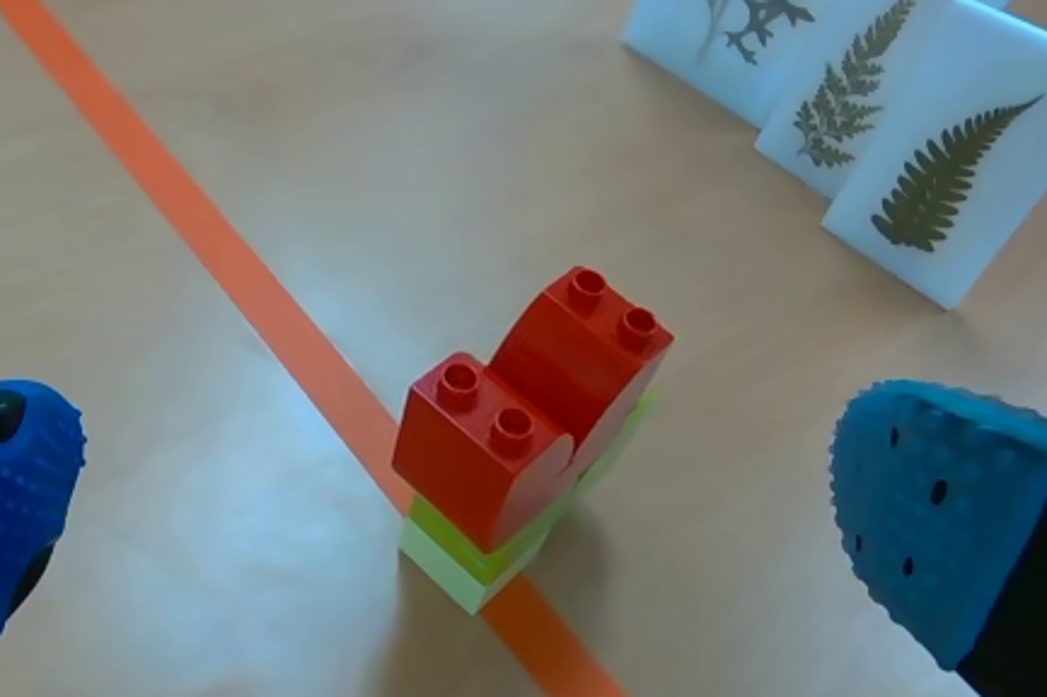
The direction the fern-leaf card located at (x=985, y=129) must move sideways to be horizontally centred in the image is left.
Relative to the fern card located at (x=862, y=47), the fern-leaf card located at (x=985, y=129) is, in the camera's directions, 2.8 cm right, 4.0 cm down and 3.2 cm back.
